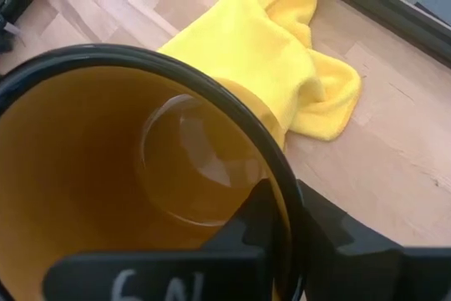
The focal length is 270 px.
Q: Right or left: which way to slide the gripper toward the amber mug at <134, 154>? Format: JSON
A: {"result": "left"}
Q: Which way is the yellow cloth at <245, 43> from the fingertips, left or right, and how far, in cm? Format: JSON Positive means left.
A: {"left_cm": 2}
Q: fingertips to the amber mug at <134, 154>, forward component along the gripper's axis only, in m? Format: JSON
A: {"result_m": 0.05}
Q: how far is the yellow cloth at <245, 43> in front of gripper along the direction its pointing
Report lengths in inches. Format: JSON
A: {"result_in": 9}
